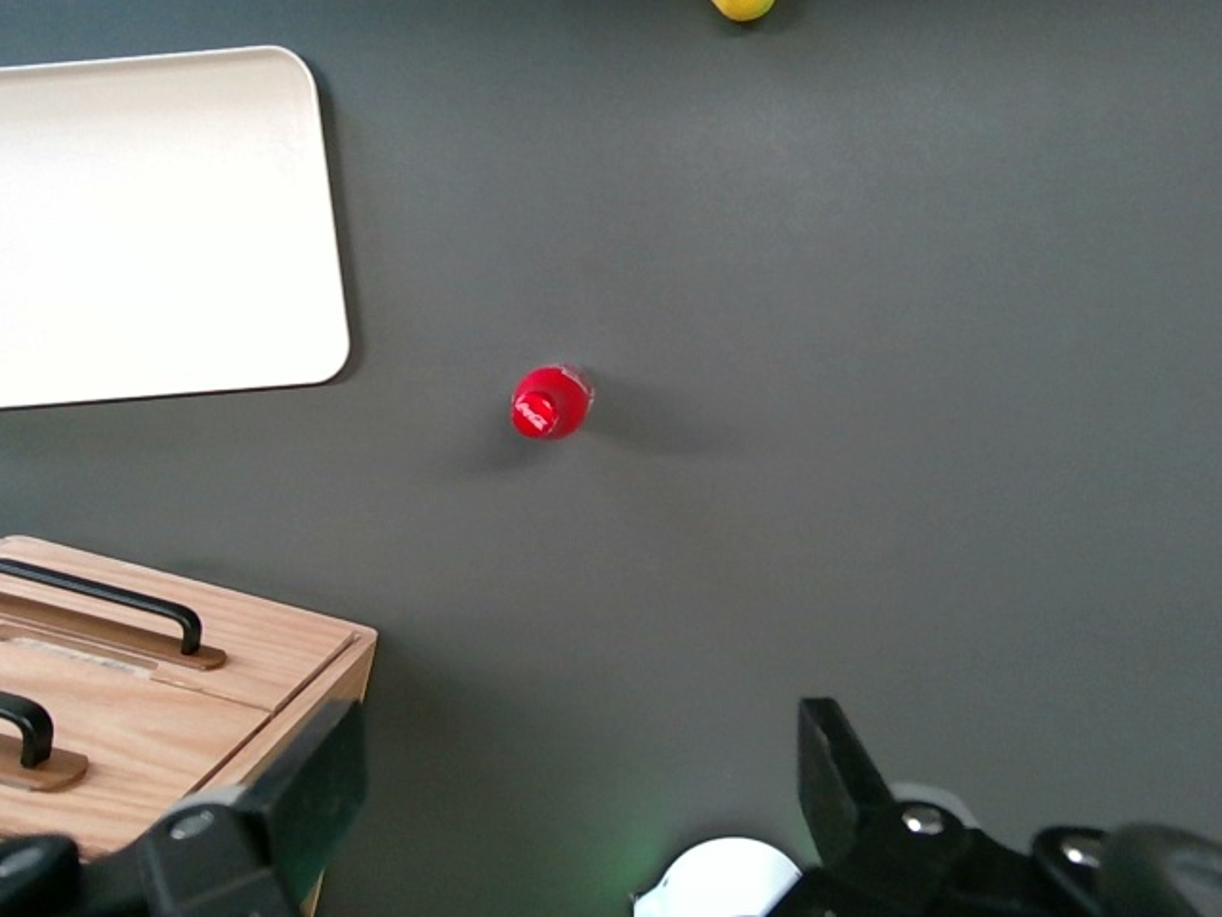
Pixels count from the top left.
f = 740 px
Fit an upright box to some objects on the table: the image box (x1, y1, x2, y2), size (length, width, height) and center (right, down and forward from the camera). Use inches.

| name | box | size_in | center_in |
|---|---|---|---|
| red bottle | [512, 365, 594, 439] | [2.0, 1.9, 4.6] | [-1.6, -1.8, 21.8] |

